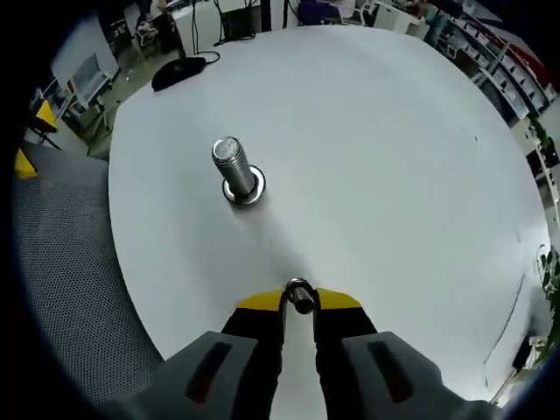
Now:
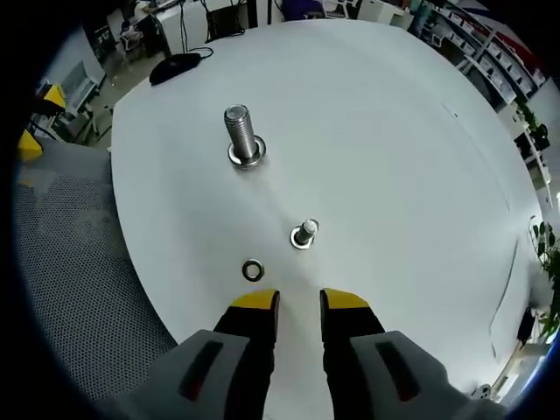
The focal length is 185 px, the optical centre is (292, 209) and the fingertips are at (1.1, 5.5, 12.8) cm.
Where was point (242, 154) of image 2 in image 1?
[238, 191]
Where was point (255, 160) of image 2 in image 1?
[253, 198]
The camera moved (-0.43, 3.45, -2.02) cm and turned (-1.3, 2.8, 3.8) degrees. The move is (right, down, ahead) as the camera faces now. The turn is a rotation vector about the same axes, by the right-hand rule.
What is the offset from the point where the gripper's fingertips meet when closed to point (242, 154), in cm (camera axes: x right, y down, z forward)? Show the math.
Same point in image 1: (238, 191)
Lens distortion: too large to triangulate
Depth by eye ≈ 15.4 cm
Right of the camera ≈ -4.4 cm
Down from the camera ≈ -4.8 cm
From the fingertips = (right, down, depth) - fingertips = (-4.4, -4.8, 15.4) - (1.1, 5.5, 12.8) = (-5.5, -10.3, 2.6) cm
Between the fingers? no
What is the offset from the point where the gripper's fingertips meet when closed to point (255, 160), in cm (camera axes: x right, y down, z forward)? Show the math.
Same point in image 1: (253, 198)
Lens distortion: small
Corrected for the turn = (253, 198) rotated by (1.3, -2.8, -3.8) degrees = (243, 197)
Shift in y = 197 - 160 = 37 px
Pixels from centre = 197 - 209 = -12 px
Depth = (focal length × move down - pixels from centre × move ahead) / shift = (185 × 3.45 - (-12) × (-2.02)) / 37 = (638.25 - 24.24) / 37 = 614.01 / 37 = 16.6 cm
Right of the camera ≈ -3.5 cm
Down from the camera ≈ -4.5 cm
From the fingertips = (right, down, depth) - fingertips = (-3.5, -4.5, 16.6) - (1.1, 5.5, 12.8) = (-4.6, -10.0, 3.8) cm
Between the fingers? no
